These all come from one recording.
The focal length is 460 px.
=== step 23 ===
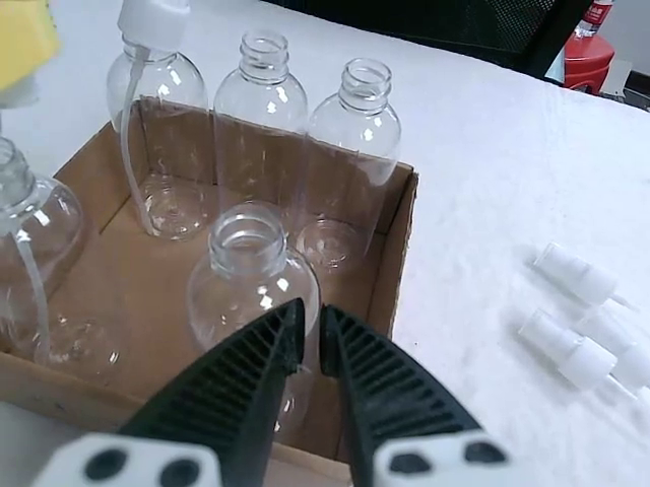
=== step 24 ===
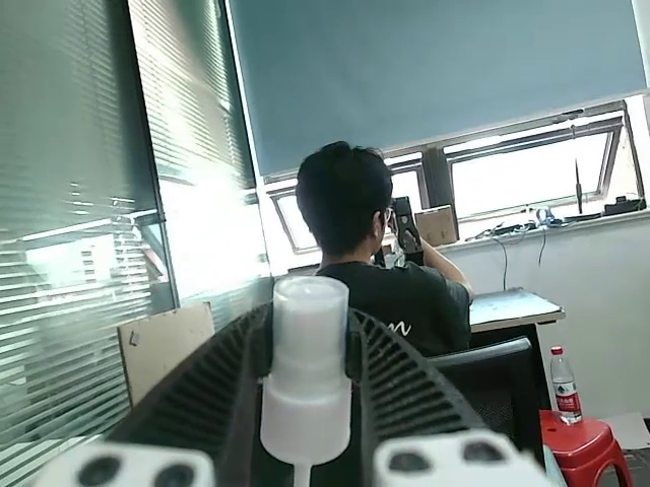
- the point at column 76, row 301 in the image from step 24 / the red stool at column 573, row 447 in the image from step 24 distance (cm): 132.1
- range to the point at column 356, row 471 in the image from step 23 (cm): 8.5
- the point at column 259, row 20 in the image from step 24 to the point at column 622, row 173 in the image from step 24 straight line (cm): 182.5
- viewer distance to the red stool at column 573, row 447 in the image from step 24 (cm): 122.0
